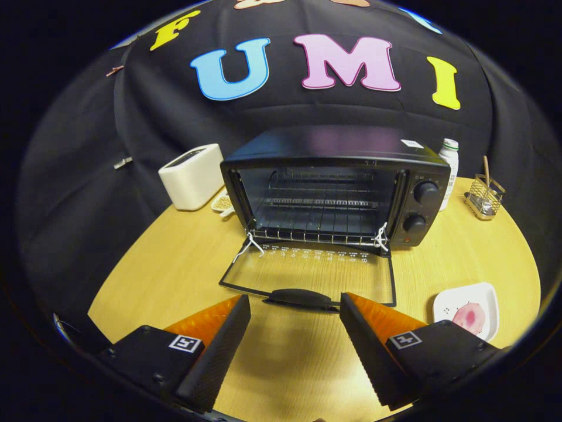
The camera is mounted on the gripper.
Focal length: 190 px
Input: How far away from the viewer does the point at (360, 133) sit? Measure in cm.
Output: The camera is 30.5 centimeters from the point at (360, 133).
Input: From the camera, how far is the white toaster? Measure in cm.
Output: I'd say 50.1 centimeters.
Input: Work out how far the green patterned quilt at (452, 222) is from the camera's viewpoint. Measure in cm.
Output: I don't see the green patterned quilt anywhere in the frame.
Input: Which one is more distant from the lens: the point at (336, 276) or the white bottle?
Output: Looks like the point at (336, 276).
